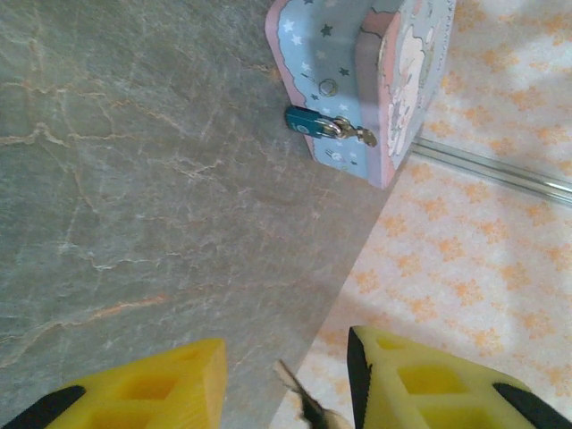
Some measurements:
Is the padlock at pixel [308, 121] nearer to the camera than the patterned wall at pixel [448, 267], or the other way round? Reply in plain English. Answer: The padlock, by the look of it.
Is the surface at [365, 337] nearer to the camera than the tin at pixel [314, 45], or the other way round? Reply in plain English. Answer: The surface at [365, 337], by the look of it.
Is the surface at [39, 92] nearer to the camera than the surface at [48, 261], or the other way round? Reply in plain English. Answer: The surface at [39, 92], by the look of it.
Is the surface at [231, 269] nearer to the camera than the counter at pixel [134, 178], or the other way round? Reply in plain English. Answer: The counter at pixel [134, 178], by the look of it.
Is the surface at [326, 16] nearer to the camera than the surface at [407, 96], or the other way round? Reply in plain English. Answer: The surface at [326, 16], by the look of it.
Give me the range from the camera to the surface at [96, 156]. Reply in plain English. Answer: About 15.2 centimeters.
